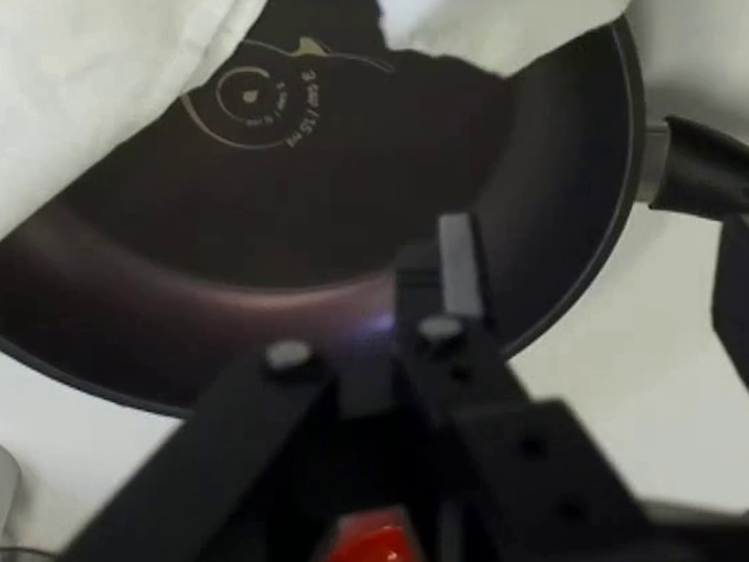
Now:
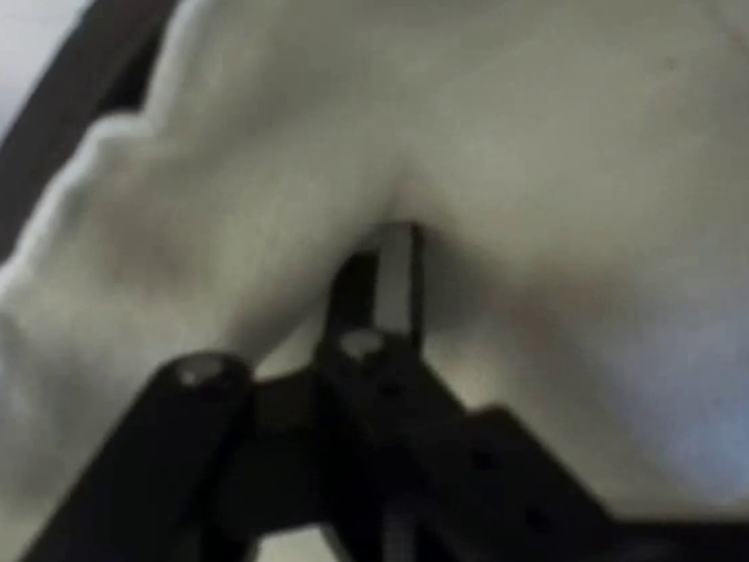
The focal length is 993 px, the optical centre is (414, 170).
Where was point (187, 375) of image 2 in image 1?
on the gripper
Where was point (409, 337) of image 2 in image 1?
on the gripper
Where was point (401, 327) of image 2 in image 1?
on the gripper
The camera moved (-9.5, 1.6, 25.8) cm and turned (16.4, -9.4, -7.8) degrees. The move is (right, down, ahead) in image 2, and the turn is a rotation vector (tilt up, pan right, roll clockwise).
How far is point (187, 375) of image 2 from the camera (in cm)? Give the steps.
Same point in image 1: it moves with the camera, so can't triangulate
Estimated depth ≈ 11.4 cm
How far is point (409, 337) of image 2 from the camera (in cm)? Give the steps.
Same point in image 1: it moves with the camera, so can't triangulate
Estimated depth ≈ 12.8 cm
